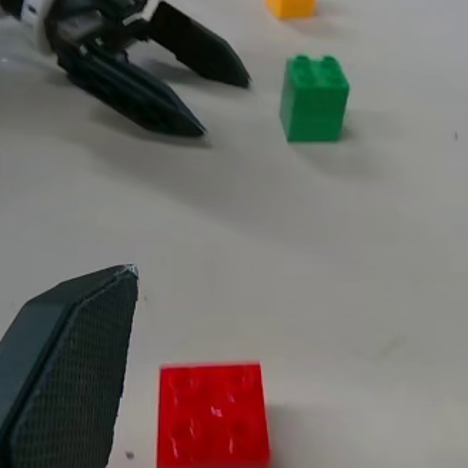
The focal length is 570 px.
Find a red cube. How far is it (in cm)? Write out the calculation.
Position in the image: (213, 434)
Endpoints: (157, 440), (269, 436)
Span in the image = √((269 - 157)² + (440 - 436)²) = 112 px
Physical span ≈ 3.1 cm
Depth = focal length · physical span / span in the image = 570 · 3.1 / 112 = 15.8 cm
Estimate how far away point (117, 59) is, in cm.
31.1
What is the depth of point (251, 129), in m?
0.330
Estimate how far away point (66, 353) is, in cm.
7.0
